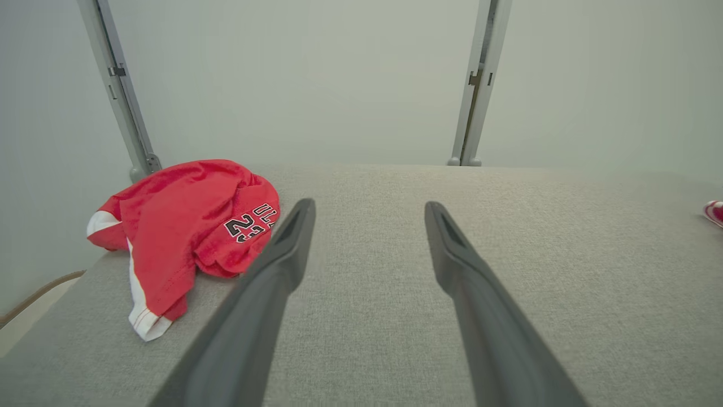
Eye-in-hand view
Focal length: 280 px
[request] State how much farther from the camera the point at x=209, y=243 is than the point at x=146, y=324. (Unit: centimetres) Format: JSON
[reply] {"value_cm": 6.7}
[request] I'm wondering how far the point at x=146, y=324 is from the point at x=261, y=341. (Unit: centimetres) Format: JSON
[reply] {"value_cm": 21.5}
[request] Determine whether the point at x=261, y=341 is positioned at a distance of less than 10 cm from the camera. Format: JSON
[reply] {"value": true}
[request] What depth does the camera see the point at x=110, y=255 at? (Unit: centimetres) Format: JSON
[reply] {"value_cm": 30.8}
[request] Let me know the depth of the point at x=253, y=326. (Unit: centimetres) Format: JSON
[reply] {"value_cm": 6.2}
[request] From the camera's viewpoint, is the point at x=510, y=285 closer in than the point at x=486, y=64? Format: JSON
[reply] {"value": true}
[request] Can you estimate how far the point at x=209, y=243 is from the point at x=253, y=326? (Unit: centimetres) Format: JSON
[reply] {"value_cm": 24.8}
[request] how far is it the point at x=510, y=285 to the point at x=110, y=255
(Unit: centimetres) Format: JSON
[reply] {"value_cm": 43.8}
